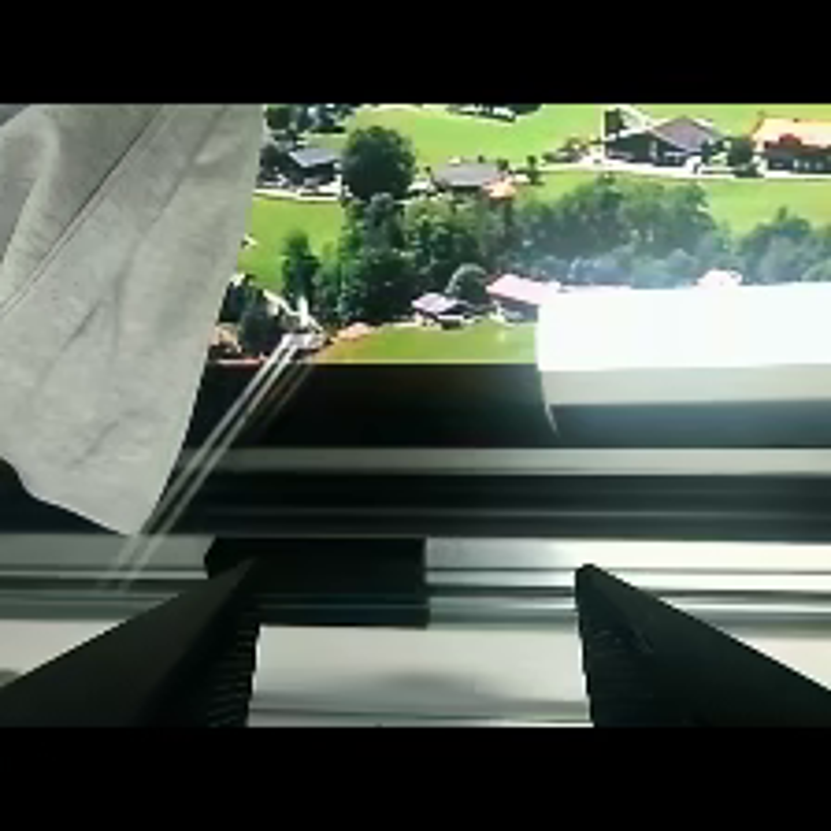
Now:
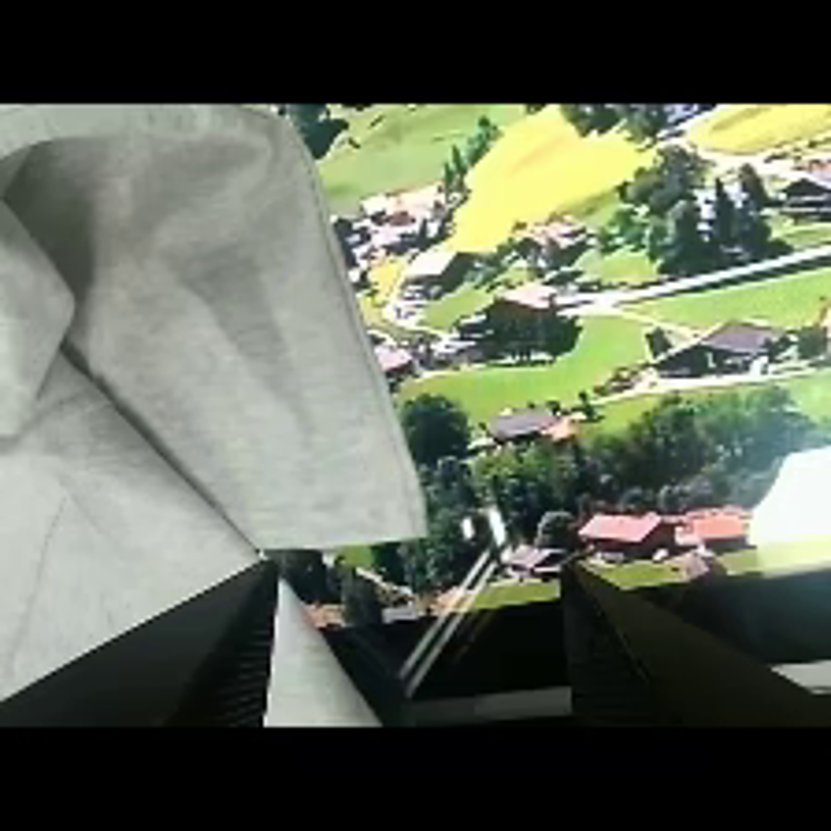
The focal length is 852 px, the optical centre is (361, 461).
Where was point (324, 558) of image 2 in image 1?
[233, 275]
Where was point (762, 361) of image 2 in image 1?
[695, 160]
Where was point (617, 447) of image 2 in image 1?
[545, 215]
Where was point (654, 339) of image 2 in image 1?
[611, 118]
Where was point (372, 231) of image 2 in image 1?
out of view
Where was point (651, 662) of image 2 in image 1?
on the gripper
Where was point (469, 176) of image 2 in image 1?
out of view
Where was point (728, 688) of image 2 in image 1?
on the gripper
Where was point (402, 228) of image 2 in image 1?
out of view
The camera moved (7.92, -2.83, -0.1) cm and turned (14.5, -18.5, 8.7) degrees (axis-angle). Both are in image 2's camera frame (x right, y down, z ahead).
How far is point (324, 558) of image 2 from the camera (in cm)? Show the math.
Match in image 1: (233, 275)
Lens distortion: small
Corrected for the turn = (233, 275) rotated by (-14.5, 18.5, -8.7) degrees = (501, 495)
Disparity in x = 501 − 324 = 177 px
Pixels from centre = 501 − 361 = 140 px
Depth = (focal length × move right − pixels from centre × move ahead) / disparity = (852 × 7.92 − 140 × (-0.1)) / 177 = (6747.84 − (-14)) / 177 = 6761.84 / 177 = 38.2 cm
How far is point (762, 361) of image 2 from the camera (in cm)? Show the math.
Match in image 1: (695, 160)
Lens distortion: small
Corrected for the turn = (695, 160) rotated by (-14.5, 18.5, -8.7) degrees = (989, 280)
Disparity in x = 989 − 762 = 227 px
Pixels from centre = 989 − 361 = 628 px
Depth = (focal length × move right − pixels from centre × move ahead) / disparity = (852 × 7.92 − 628 × (-0.1)) / 227 = (6747.84 − (-62.8)) / 227 = 6810.64 / 227 = 30.0 cm
